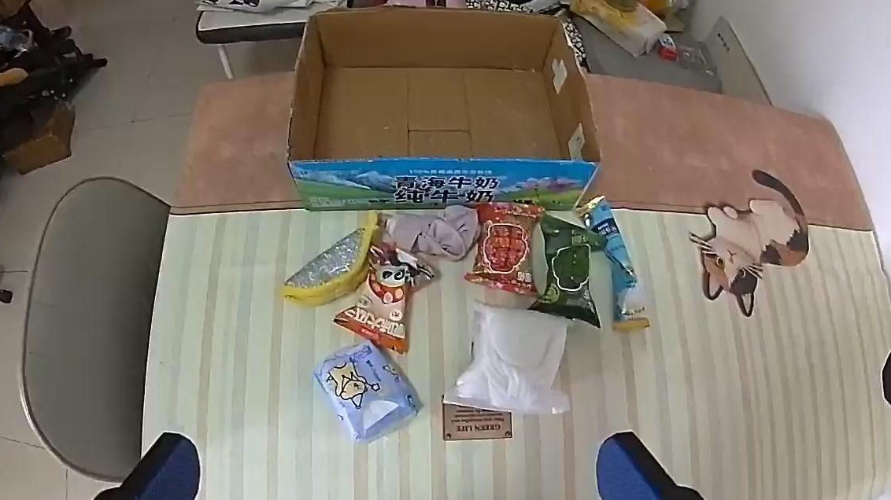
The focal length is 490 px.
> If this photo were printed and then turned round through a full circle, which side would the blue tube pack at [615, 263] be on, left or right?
Right
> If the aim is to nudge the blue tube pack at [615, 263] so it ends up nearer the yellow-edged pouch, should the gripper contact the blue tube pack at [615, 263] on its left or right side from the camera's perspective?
Right
